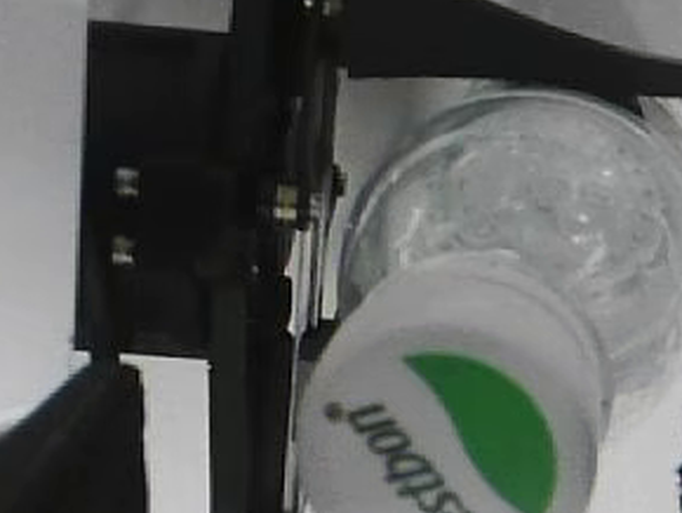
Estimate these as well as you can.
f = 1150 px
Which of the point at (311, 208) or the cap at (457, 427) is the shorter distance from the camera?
The cap at (457, 427).
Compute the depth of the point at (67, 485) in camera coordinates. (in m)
Approx. 0.099 m.
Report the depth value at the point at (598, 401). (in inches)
Approx. 4.4 in.
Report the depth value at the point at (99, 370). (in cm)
Approx. 11.5 cm.
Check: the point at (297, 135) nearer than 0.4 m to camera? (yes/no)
Yes.
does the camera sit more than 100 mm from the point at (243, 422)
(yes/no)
Yes.
